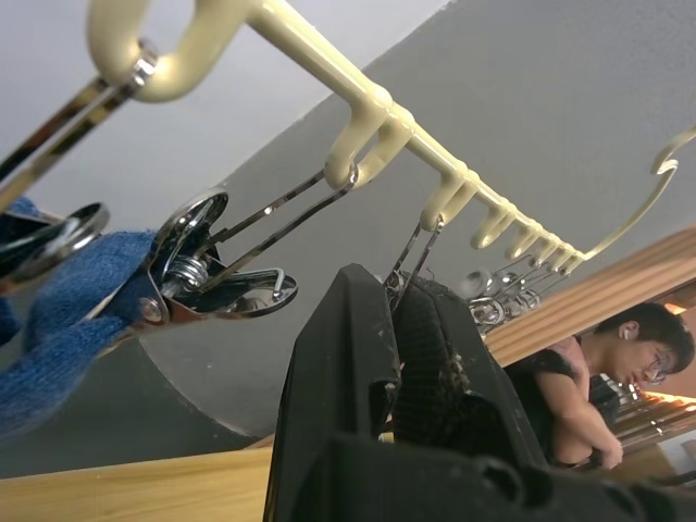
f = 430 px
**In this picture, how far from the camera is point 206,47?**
About 0.100 metres.

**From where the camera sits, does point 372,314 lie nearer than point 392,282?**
Yes.

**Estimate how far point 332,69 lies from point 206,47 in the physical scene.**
About 0.035 metres.

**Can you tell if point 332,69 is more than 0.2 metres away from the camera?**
No.

